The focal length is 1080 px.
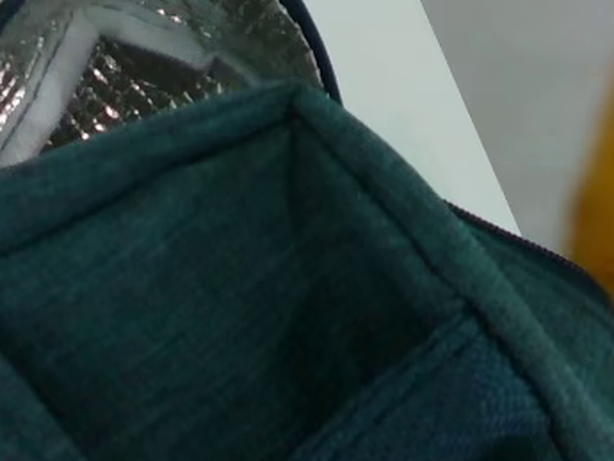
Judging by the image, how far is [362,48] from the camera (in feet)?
2.264

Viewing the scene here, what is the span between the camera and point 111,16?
0.184m

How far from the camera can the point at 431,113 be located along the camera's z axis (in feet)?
2.492

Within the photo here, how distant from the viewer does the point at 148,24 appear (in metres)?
0.186

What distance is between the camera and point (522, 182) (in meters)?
1.590

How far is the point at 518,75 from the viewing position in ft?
4.997

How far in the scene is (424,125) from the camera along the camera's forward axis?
29.11 inches

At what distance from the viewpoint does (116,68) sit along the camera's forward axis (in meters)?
0.185
